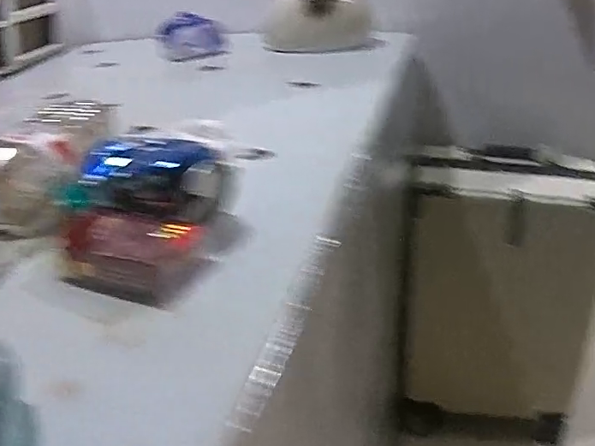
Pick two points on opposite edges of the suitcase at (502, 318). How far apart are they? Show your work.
Physical size ≈ 52.7 cm
Edge pixels: (494, 416), (517, 148)
Apparent size = √((517 - 494)² + (416 - 148)²) = 269 px
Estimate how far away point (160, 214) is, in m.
0.386
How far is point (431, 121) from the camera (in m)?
1.187
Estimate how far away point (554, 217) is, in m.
1.009
